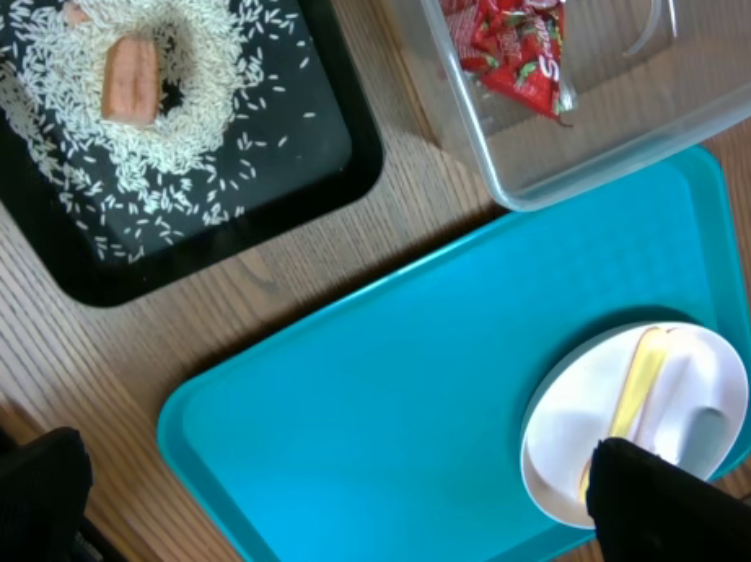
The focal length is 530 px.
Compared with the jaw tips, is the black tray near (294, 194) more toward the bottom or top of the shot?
The black tray near (294, 194) is closer to the top edge than the jaw tips.

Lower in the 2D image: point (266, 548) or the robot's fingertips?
In the 2D image, point (266, 548) appears lower than the robot's fingertips.

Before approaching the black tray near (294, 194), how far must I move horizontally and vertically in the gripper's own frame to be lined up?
The sideways and vertical offset from the gripper's axis to the black tray near (294, 194) is 1.1 inches to the left and 1.0 inches down.

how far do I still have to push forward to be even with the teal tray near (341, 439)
I'd say 8.7 inches.

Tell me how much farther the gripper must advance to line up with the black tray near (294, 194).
9.1 inches in the pointing direction.

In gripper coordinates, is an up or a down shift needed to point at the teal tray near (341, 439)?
For pointing at the teal tray near (341, 439), the required vertical shift in the end effector's frame is down.

